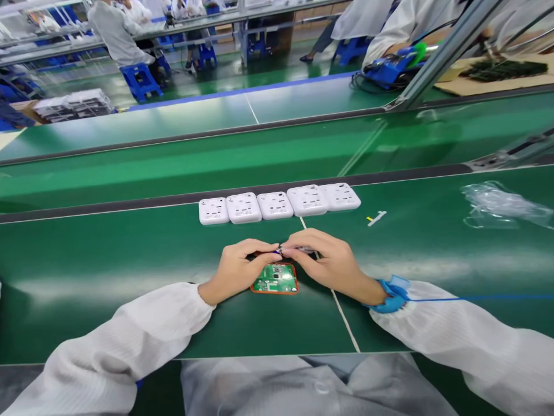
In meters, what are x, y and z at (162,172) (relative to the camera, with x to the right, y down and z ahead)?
(-0.399, -0.166, 0.560)

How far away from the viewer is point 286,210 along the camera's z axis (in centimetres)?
39.0

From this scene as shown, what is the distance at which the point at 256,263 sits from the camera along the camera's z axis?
0.899 ft

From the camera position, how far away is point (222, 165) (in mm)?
632

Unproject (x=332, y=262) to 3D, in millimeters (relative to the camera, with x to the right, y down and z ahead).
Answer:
(69, 96, 272)

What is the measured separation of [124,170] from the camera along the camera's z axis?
521mm

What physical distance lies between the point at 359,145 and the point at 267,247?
2.563 ft

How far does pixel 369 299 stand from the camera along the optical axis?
11.06 inches

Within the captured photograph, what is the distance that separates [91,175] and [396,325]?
35.55 inches

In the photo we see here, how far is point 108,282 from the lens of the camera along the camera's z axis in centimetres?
38.7

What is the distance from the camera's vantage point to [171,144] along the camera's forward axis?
20.53 inches

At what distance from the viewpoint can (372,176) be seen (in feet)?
1.641

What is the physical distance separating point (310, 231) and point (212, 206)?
0.208 m

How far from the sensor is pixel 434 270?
38.1 cm

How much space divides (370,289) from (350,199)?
216 millimetres

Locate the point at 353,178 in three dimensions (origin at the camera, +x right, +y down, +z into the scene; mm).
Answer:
(165, -87, 485)

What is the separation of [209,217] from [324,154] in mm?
638
